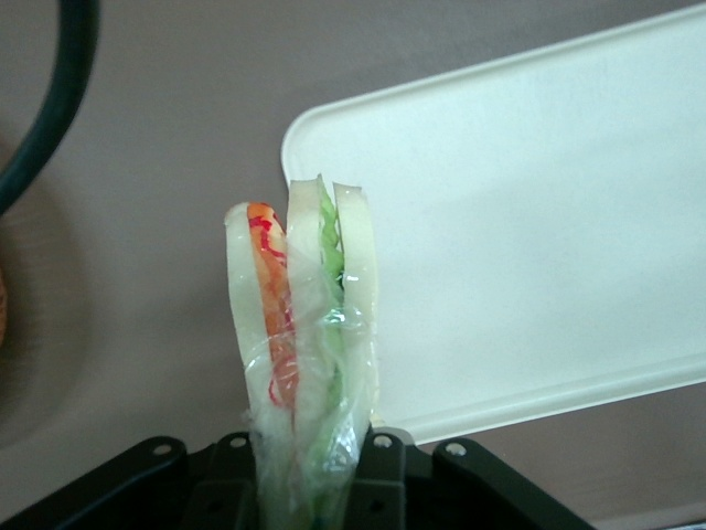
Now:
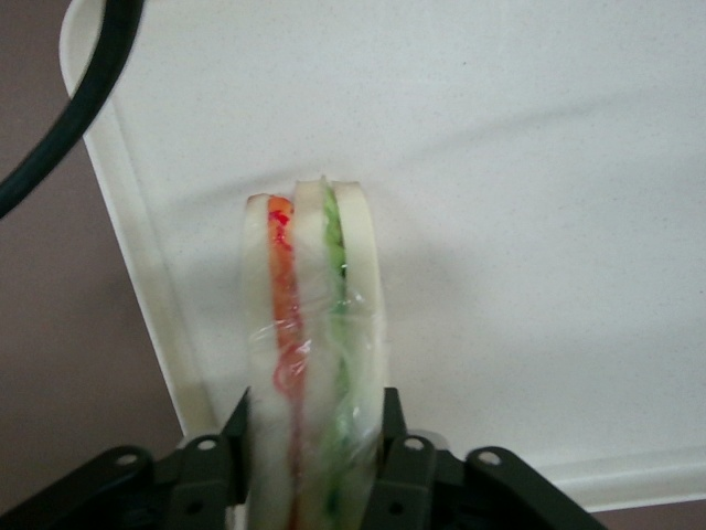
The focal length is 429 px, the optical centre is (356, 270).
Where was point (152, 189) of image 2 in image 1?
hidden
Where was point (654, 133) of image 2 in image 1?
[612, 187]
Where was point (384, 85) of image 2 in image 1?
[464, 164]
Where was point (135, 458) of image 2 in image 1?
on the gripper
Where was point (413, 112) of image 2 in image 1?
[480, 179]
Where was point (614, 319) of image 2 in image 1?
[596, 292]
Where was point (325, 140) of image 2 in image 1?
[430, 196]
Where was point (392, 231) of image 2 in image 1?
[468, 246]
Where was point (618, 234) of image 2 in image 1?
[595, 243]
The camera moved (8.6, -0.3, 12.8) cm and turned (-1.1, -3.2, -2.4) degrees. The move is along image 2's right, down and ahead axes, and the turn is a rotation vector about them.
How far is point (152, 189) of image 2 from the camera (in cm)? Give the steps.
In image 1: hidden, so can't triangulate
Estimated depth: about 18.7 cm
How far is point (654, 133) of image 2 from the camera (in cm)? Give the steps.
In image 1: (612, 187)
Lens distortion: small
Corrected for the turn = (612, 187) rotated by (1.1, 3.2, 2.4) degrees = (650, 187)
Parallax in y = 187 - 133 = 54 px
Pixels from centre = 187 - 270 = -83 px
Depth = (focal length * move down - pixels from centre * move ahead) / parallax = (429 * (-0.3) - (-83) * 12.8) / 54 = (-128.7 - (-1062.4)) / 54 = 933.7 / 54 = 17.3 cm
